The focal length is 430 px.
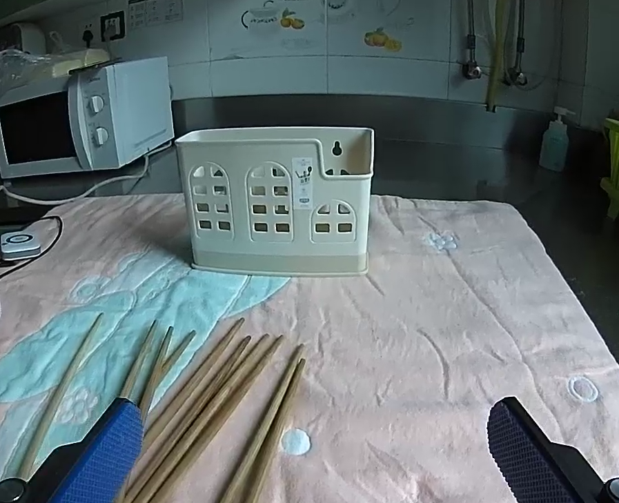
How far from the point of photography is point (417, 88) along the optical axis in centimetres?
108.5

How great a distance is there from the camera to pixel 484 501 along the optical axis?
0.675ft

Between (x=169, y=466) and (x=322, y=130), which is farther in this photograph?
(x=322, y=130)

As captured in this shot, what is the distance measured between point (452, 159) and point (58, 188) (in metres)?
0.920

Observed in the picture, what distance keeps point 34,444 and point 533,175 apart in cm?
101.6

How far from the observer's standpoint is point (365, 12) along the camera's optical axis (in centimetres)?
100.9

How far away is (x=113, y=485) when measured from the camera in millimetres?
87

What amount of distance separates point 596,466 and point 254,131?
44.2cm

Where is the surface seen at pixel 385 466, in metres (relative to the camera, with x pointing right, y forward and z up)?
(0.048, 0.238, -0.134)

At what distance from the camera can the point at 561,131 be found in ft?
2.934

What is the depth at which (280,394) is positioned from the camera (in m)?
0.292

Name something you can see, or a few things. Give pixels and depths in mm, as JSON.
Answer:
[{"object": "holder", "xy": [279, 210], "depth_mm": 419}, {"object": "chopsticks", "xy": [203, 435], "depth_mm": 257}]

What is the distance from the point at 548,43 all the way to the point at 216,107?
96.5 cm

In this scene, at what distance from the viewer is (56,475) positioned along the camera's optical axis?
0.068 m

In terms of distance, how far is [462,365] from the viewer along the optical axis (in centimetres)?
31.6

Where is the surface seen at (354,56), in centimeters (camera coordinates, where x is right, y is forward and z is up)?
(12.0, 106.9, 53.1)

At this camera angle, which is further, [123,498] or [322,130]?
[322,130]

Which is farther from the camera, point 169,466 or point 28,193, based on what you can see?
point 28,193
